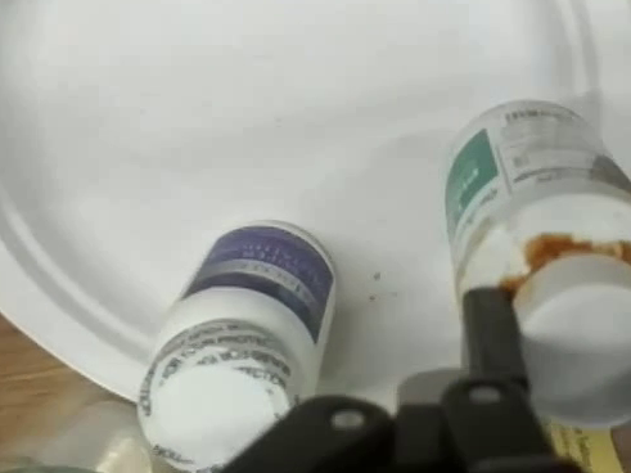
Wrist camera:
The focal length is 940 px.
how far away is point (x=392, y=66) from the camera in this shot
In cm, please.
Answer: 28.7 centimetres
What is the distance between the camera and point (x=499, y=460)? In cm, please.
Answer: 10.4 centimetres
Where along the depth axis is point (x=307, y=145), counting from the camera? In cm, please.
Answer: 30.0 centimetres
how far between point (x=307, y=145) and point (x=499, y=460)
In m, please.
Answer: 0.205 metres
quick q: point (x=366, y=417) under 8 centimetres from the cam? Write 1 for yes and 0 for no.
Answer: 0
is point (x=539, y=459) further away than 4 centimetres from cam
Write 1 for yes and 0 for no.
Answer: 1
